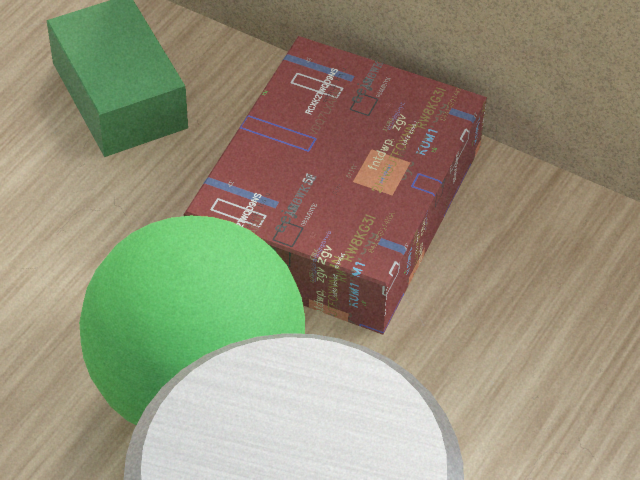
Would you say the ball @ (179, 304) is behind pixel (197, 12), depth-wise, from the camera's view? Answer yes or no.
no

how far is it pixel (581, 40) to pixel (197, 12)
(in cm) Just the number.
15.4

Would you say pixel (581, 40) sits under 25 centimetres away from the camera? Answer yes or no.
no

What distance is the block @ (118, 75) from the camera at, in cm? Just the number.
56.1

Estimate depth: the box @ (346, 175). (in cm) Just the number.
52.9

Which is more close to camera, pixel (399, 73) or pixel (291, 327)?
pixel (291, 327)

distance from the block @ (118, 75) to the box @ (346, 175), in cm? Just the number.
8.8

